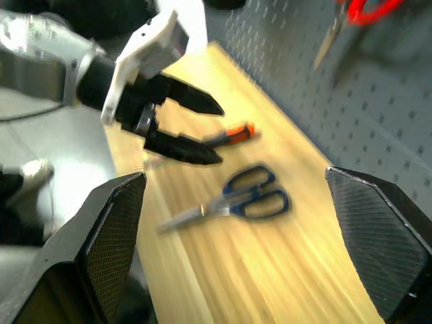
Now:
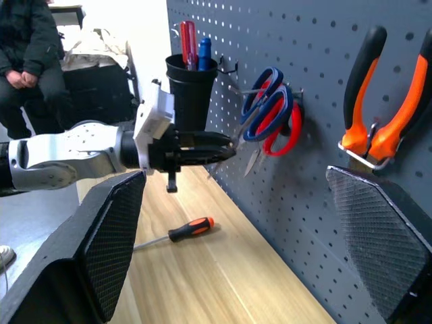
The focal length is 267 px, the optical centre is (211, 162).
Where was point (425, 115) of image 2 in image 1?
out of view
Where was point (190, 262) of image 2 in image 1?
[228, 171]
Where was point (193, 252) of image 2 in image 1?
[231, 160]
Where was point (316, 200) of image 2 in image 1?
[403, 93]
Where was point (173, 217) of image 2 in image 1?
[206, 122]
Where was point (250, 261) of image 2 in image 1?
[298, 171]
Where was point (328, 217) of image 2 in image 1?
[419, 115]
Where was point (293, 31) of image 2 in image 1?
out of view
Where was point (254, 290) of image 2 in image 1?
[303, 202]
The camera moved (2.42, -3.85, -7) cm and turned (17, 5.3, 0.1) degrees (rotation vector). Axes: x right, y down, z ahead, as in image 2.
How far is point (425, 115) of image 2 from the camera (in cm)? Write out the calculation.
Match in image 1: out of view, so can't triangulate
Depth by eye ≈ 20.0 cm
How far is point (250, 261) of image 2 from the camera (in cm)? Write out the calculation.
Match in image 1: (298, 171)
Lens distortion: small
With the camera's turn undone = (298, 171) rotated by (-17, -5.3, -0.1) degrees = (275, 252)
Parallax in x = 275 - 250 = 25 px
Pixels from centre = 275 - 211 = 64 px
Depth = (focal length · move right - pixels from centre · move ahead) / parallax = (267 · 2.42 - 64 · (-7)) / 25 = (646.14 - (-448)) / 25 = 1094.14 / 25 = 43.8 cm
